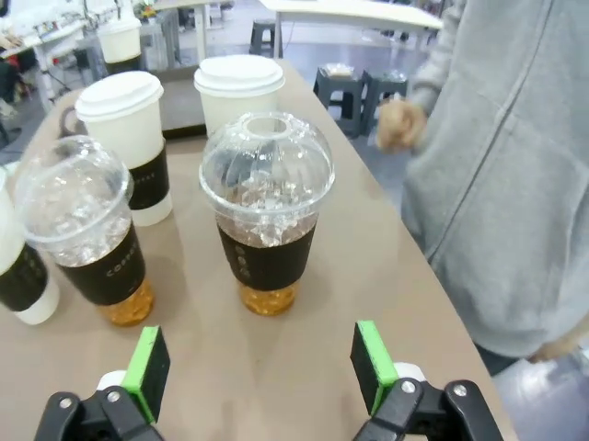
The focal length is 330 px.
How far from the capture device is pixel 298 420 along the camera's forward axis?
0.775 feet

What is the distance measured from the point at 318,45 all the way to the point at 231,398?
4259mm

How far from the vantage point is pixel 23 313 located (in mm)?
248

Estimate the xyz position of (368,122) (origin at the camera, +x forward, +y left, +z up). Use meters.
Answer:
(2.128, -0.495, 0.712)

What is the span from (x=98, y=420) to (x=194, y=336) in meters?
0.218

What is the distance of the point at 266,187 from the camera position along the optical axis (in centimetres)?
18.6

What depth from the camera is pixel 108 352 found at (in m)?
0.261

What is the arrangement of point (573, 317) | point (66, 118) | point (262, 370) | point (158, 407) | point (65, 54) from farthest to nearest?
point (65, 54) > point (66, 118) > point (573, 317) > point (262, 370) > point (158, 407)

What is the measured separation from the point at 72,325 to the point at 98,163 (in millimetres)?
193

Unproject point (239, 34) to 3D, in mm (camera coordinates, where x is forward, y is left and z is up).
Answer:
(3726, 701, 2481)

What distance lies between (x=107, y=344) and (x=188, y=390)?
0.093m

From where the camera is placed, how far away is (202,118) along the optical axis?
1.797 feet

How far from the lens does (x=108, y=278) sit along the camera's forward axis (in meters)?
0.219

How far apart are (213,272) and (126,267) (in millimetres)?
112

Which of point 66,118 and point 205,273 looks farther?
point 66,118

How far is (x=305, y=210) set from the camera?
0.197 metres

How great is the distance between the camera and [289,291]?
0.282m

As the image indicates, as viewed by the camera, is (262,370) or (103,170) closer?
(103,170)

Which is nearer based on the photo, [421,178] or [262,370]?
[262,370]

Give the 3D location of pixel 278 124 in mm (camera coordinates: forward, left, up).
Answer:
(206, 10, 67)

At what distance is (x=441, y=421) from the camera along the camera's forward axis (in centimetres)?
7.8

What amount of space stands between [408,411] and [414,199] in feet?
1.323

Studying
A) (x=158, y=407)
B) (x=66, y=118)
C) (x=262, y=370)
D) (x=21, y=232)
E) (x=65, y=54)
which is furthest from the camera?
(x=65, y=54)
